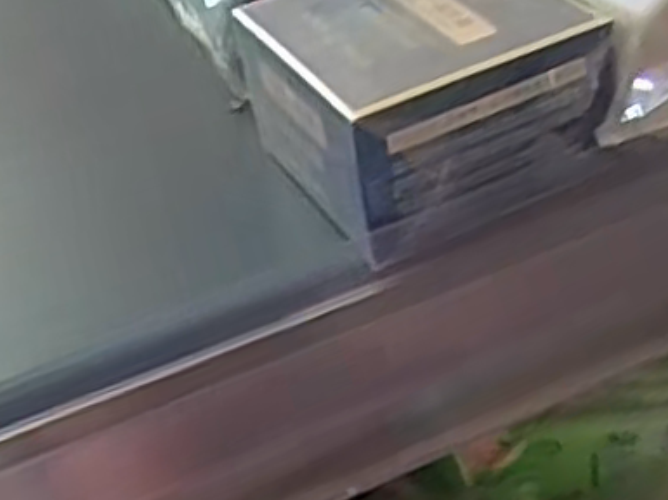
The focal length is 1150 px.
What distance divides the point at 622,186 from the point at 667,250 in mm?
23

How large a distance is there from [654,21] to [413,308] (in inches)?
3.53

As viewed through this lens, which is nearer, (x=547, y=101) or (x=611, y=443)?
(x=547, y=101)

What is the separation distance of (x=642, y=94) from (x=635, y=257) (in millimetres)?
49

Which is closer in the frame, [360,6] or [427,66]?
[427,66]

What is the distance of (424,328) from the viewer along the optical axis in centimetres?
28.3

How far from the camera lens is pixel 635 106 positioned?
26.6cm

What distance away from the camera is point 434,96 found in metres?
0.254

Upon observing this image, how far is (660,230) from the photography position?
29.6cm

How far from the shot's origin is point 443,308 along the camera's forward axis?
0.281 meters

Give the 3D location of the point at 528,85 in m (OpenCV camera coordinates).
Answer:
(0.045, -0.038, 0.265)

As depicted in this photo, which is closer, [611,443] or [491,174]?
[491,174]

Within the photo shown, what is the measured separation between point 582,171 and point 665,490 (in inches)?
10.33

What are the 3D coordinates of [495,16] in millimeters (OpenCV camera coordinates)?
(39, -56, 273)

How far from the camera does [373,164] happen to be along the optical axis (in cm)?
25.5

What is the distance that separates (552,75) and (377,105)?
46 millimetres

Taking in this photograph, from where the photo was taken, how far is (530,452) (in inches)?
19.75

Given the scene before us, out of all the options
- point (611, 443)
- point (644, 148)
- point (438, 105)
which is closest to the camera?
point (438, 105)

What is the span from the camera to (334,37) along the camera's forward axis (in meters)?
0.274

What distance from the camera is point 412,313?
28.0cm

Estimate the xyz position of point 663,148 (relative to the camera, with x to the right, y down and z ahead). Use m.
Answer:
(0.084, -0.026, 0.288)

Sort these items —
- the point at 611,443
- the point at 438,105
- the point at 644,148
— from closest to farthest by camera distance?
the point at 438,105, the point at 644,148, the point at 611,443

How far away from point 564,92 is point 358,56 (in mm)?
50
